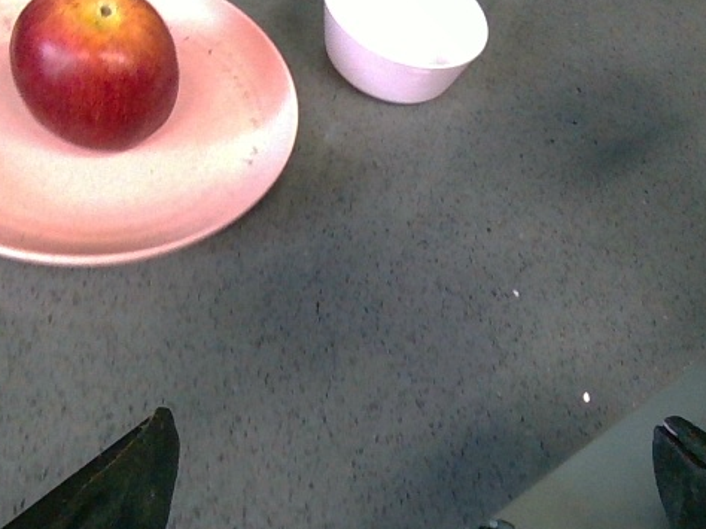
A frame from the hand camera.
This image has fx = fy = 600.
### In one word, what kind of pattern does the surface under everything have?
Speckled

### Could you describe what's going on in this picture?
A red apple sits on a pink plate at the upper left, with a small pale pink cup or bowl near the top. They rest on a dark grey speckled surface that is mostly bare. Dark gripper fingertips poke in at the bottom corners.

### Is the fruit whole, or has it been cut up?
It looks whole

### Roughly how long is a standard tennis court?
About 24 metres

### What's the depth to the apple near (93, 61) in metres? A rough figure will do. Just the number.
0.28

### Say the depth of point (49, 350). Report lengths in metres. A rough figure will do. Just the number.
0.27

